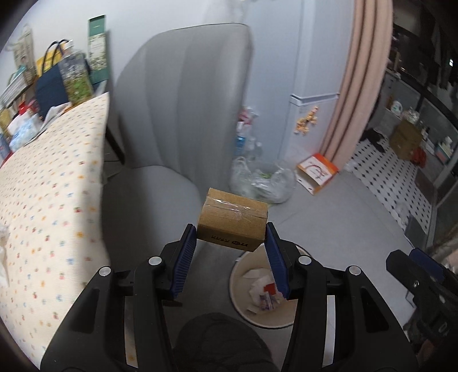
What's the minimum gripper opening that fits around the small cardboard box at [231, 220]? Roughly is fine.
45 millimeters.
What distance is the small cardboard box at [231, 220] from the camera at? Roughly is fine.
114 millimeters.
